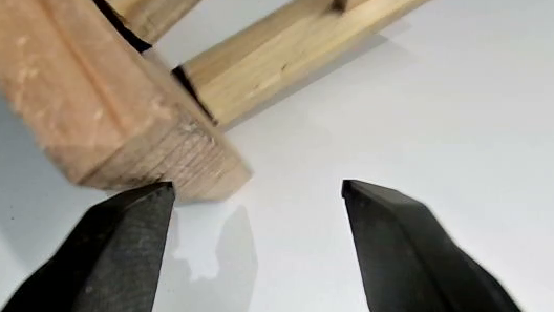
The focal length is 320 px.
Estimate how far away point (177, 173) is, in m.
0.113
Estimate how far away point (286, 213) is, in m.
0.172
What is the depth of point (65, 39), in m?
0.083
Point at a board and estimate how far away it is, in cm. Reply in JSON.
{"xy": [150, 153], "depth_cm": 9.1}
